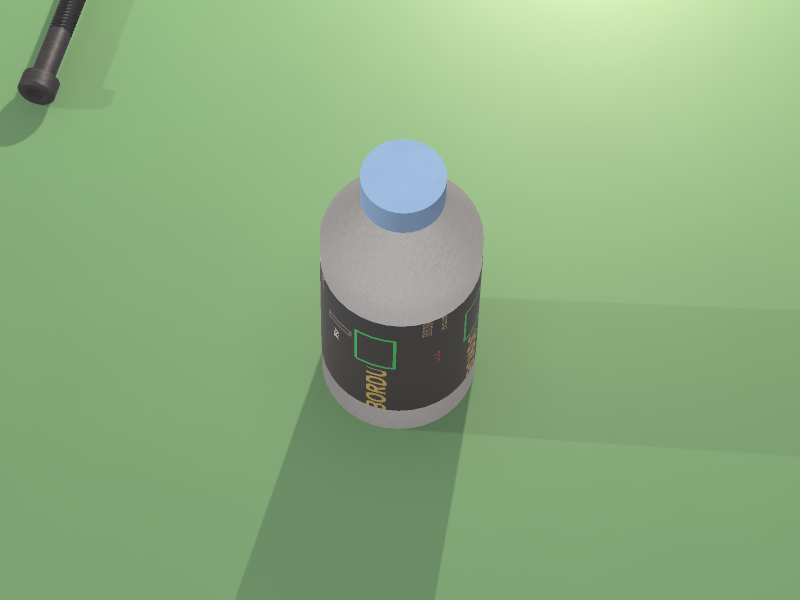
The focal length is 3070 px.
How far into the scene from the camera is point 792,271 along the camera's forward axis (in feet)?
3.91

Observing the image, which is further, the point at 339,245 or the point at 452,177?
the point at 452,177

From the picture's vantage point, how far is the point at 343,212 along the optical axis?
3.536ft

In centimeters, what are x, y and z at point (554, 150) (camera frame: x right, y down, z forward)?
(6.1, -5.9, 121.8)

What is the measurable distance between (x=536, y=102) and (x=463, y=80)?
3.1 centimetres

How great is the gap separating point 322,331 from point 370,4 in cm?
17.5

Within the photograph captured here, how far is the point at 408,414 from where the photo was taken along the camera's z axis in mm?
1146

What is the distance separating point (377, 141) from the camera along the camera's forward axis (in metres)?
1.22

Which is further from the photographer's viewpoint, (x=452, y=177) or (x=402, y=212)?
(x=452, y=177)

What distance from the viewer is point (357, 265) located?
1072 mm

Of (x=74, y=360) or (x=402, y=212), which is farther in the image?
(x=74, y=360)

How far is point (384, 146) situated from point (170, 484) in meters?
0.17

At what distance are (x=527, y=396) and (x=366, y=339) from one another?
90 millimetres

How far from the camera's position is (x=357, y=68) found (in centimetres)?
123.5

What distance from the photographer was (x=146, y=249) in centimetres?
119.3

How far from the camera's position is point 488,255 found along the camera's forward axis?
119.3 cm

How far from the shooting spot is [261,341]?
46.20 inches

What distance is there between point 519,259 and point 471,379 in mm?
57

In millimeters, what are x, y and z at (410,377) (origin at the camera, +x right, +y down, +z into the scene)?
(4, 28, 1120)

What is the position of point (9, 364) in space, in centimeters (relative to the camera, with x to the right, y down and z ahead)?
(-14.8, 2.4, 116.7)

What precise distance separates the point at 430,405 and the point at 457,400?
17 mm
